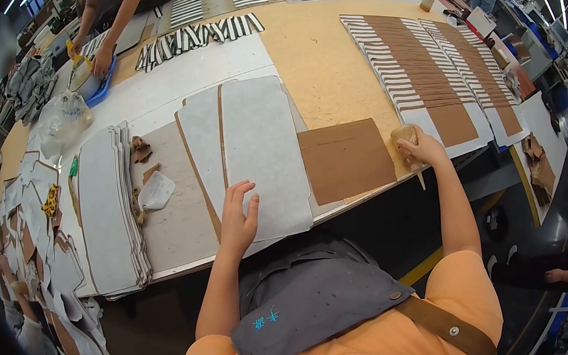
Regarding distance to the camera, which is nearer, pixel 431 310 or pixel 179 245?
pixel 431 310

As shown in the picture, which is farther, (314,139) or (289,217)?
(314,139)

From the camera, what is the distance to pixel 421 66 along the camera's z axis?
58.5cm

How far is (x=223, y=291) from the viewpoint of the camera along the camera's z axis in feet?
1.045

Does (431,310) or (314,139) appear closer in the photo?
(431,310)

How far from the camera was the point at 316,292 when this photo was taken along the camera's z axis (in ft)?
0.906

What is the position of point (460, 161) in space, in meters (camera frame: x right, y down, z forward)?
(1.258, -0.101, 1.206)

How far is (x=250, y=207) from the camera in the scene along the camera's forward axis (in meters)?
0.377

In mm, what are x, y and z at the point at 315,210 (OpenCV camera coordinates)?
(67, 70, 462)

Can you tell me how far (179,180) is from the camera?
1.597 ft

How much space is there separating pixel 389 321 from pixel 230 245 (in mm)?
259

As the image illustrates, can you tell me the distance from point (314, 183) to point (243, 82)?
0.335m

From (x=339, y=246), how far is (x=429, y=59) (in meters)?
0.740

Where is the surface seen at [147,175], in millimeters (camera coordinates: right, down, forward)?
(-344, 0, 474)

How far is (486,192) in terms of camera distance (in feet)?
2.848

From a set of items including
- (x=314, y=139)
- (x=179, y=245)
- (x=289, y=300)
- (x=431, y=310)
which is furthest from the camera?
(x=314, y=139)

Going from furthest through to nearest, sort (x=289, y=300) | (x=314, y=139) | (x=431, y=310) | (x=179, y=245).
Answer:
(x=314, y=139), (x=179, y=245), (x=289, y=300), (x=431, y=310)

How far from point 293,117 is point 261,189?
0.198 meters

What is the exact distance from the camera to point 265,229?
0.446 meters

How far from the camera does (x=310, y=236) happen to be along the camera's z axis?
598 mm

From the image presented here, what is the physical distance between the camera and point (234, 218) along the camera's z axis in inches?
14.11

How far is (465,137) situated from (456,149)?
0.072 meters

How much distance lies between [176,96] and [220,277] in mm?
503
